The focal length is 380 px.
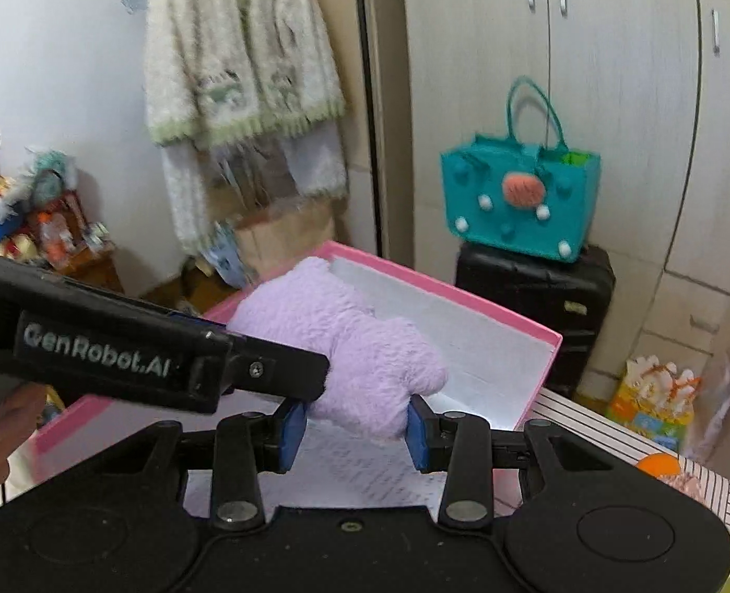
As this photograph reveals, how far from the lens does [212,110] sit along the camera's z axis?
85.6 centimetres

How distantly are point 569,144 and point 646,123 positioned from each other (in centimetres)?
19.9

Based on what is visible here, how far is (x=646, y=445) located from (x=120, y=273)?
1712 mm

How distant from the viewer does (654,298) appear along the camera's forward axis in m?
0.80

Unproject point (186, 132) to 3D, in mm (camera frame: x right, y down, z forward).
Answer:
(-429, -405, 817)

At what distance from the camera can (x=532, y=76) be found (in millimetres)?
716

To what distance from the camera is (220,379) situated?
0.09m

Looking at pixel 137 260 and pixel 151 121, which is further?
pixel 137 260

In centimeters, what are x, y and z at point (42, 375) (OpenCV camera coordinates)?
(-6.5, 1.5, 5.7)

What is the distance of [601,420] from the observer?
0.960ft

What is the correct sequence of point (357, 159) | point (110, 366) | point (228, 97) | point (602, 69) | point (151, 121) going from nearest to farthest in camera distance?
point (110, 366), point (602, 69), point (151, 121), point (228, 97), point (357, 159)

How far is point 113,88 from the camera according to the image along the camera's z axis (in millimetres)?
1080

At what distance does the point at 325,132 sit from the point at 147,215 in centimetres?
83.0

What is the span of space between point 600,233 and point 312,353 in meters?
0.92

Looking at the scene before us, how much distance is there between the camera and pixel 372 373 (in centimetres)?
13.6

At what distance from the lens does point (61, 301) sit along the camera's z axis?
0.06 metres

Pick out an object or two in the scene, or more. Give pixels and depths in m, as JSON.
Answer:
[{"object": "knitted cardigan", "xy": [239, 54], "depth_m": 0.827}]

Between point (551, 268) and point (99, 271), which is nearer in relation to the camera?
point (551, 268)
